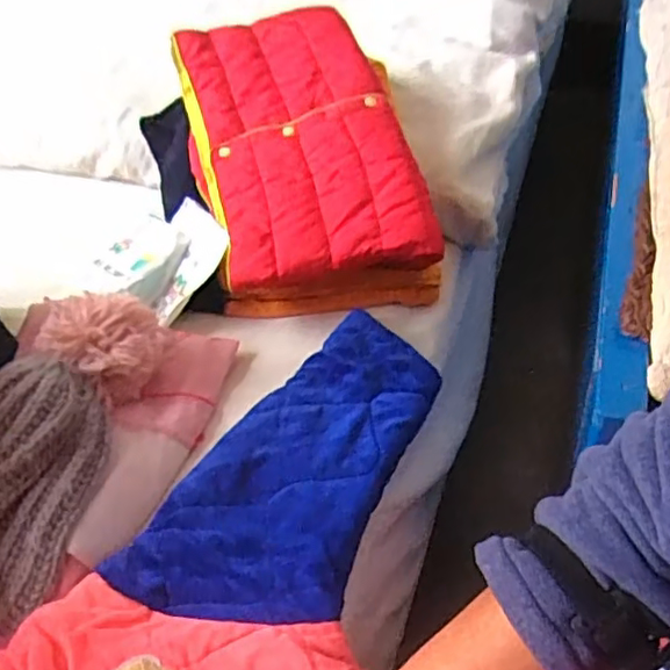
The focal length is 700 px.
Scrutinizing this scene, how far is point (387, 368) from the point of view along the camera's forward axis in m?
0.64

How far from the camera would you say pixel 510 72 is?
965 mm

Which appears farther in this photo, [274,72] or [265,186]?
[274,72]

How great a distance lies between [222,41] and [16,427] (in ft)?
1.65

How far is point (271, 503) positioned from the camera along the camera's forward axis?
0.53 metres

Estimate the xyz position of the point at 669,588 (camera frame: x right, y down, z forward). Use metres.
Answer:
(0.183, 0.138, 0.352)

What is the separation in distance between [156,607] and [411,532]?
0.26m

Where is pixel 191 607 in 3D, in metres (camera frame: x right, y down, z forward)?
(-0.101, 0.193, 0.487)

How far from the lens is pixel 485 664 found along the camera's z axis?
0.38m

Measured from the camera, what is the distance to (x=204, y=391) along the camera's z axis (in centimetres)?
66.0

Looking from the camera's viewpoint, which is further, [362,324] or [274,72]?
[274,72]

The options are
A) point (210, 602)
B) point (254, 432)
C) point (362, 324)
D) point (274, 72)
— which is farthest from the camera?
point (274, 72)

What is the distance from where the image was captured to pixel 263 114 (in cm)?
77.7

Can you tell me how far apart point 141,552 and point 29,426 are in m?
0.13

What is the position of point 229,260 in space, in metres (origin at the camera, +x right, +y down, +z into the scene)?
(-0.091, -0.063, 0.658)

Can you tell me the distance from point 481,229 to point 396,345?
210mm

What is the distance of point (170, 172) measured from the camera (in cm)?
81.6

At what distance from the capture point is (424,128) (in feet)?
2.84

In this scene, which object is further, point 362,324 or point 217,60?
point 217,60

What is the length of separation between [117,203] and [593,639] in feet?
2.59

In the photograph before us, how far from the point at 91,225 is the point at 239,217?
37.7cm

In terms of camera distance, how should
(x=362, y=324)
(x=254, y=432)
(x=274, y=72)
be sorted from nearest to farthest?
(x=254, y=432)
(x=362, y=324)
(x=274, y=72)

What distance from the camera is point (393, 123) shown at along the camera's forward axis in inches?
29.40
